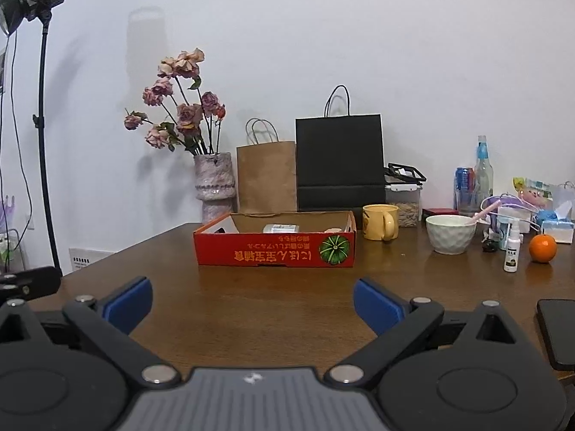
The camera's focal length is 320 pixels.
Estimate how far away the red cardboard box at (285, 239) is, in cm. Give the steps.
True size ≈ 32.2 cm
Endpoints: (194, 239), (354, 239)
Apparent size = 354 − 194 = 160 px
Distance from the camera = focal length × true size / apparent size = 320 × 32.2 / 160 = 64.4 cm
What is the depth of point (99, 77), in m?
1.245
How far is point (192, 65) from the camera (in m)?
0.778
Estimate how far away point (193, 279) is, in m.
0.581
